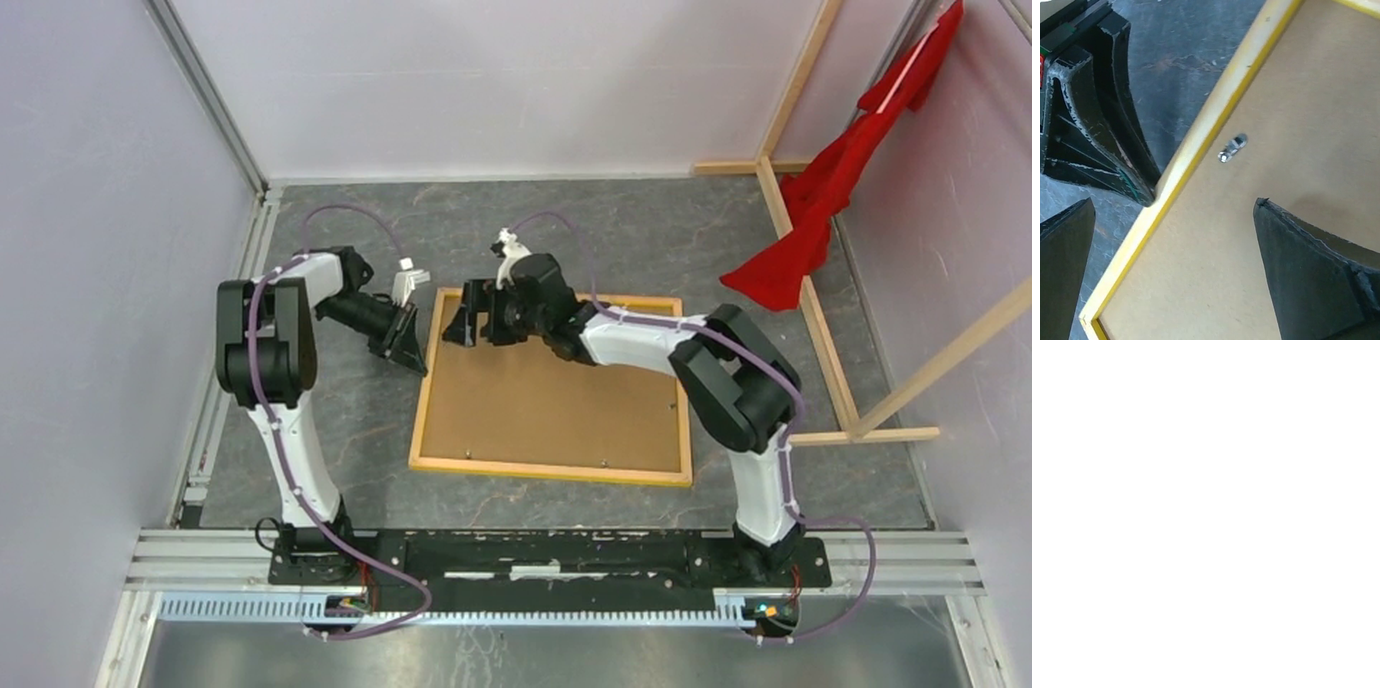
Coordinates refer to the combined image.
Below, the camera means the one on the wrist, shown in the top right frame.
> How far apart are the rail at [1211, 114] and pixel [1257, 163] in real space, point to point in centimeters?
About 4.2 centimetres apart.
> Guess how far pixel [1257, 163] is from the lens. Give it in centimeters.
The depth is 18.8 centimetres.
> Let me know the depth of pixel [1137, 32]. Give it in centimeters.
26.4 centimetres.
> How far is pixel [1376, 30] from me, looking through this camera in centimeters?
15.4 centimetres or so.
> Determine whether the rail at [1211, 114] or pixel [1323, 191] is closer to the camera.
Pixel [1323, 191] is the nearer one.
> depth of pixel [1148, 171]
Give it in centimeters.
Maybe 21.7 centimetres.
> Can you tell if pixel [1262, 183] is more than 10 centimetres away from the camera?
yes
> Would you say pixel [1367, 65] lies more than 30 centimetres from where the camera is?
no
